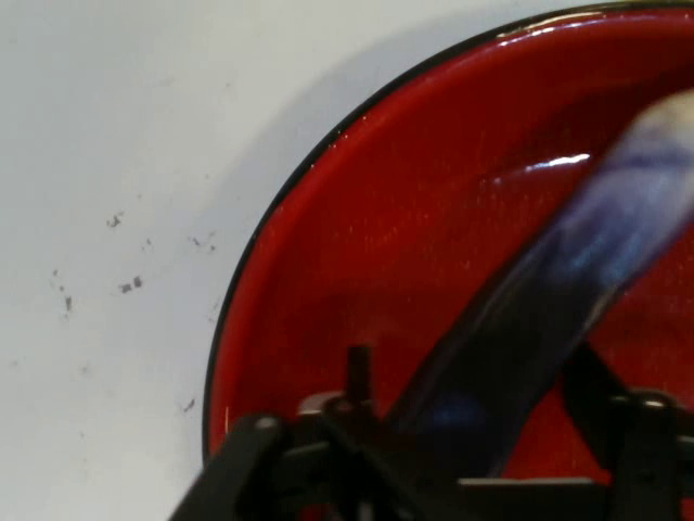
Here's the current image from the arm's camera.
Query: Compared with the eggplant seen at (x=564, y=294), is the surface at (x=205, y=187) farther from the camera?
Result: Yes
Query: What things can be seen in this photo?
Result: A red dish with a dark rim, a long dark purple object with a pale end, a white surface and a black gripper.
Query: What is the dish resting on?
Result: The dish is resting on a white surface with some dark marks on it.
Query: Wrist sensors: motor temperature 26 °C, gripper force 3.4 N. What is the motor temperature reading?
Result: The motor temperature reads 26 °C.
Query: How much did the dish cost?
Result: I can't tell what the dish cost from a photo.
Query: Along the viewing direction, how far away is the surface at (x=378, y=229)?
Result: 21.6 centimetres
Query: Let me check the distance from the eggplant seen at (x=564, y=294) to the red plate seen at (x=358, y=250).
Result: 6.8 centimetres
